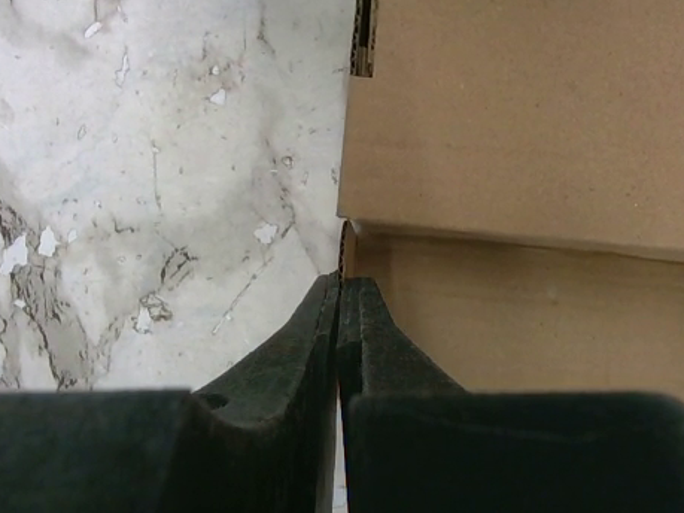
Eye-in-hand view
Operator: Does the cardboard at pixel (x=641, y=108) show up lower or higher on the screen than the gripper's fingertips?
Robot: The cardboard at pixel (x=641, y=108) is higher in the photo.
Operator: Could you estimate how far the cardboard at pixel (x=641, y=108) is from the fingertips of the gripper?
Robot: My estimate: 8.0 cm.
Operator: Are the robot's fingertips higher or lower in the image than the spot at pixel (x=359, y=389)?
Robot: The robot's fingertips are higher in the image.
